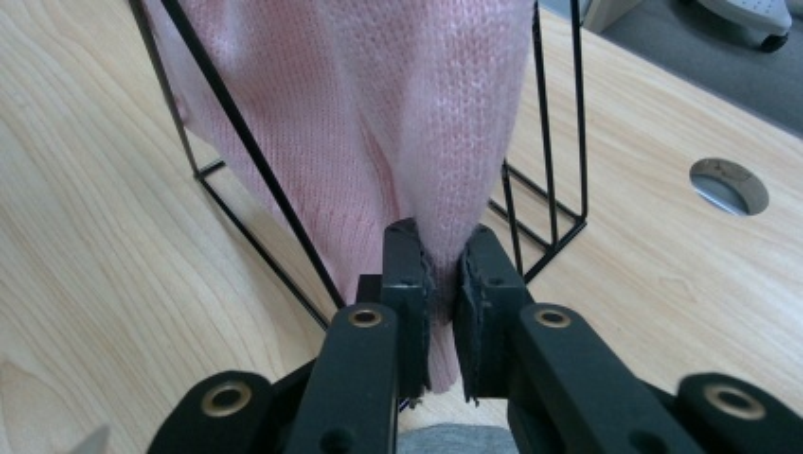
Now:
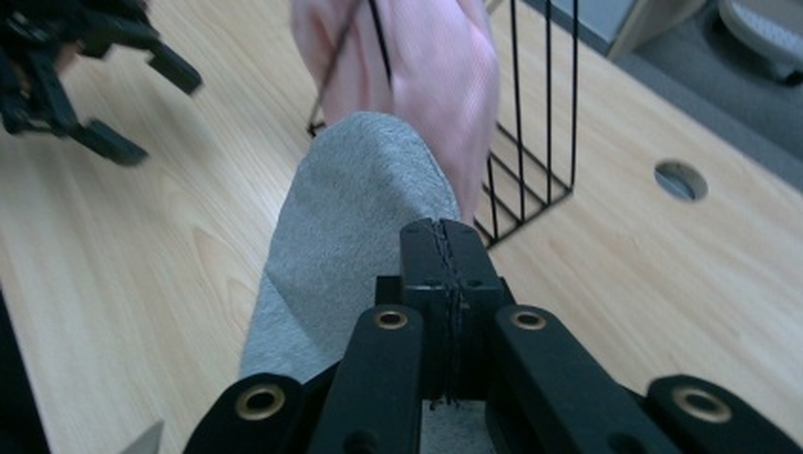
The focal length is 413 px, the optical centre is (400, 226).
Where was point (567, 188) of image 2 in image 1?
[578, 219]
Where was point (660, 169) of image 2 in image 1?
[693, 173]
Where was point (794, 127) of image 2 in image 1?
[779, 94]
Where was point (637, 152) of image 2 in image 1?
[663, 154]
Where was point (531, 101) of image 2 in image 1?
hidden
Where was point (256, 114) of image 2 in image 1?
[121, 161]
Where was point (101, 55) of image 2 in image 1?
out of view
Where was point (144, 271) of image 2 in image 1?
out of view
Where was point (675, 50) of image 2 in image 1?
[644, 26]
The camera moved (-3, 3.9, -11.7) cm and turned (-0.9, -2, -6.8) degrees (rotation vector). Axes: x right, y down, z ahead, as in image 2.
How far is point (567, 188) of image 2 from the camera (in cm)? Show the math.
Match in image 1: (578, 219)
Lens distortion: small
Without the rotation = (578, 219) rotated by (0.9, 2, 6.8) degrees = (595, 235)
Parallax in y = 235 − 188 = 47 px
Pixels from centre = 235 − 226 = 9 px
Depth = (focal length × move down − pixels from centre × move ahead) / parallax = (413 × 3.9 − 9 × (-11.7)) / 47 = (1610.7 − (-105.3)) / 47 = 1716 / 47 = 36.5 cm
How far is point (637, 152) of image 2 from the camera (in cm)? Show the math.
Match in image 1: (663, 154)
Lens distortion: small
Without the rotation = (663, 154) rotated by (0.9, 2, 6.8) degrees = (692, 179)
Parallax in x = 692 − 637 = 55 px
Pixels from centre = 692 − 400 = 292 px
Depth = (focal length × move right − pixels from centre × move ahead) / parallax = (413 × (-3) − 292 × (-11.7)) / 55 = (-1239 − (-3416.4)) / 55 = 2177.4 / 55 = 39.6 cm
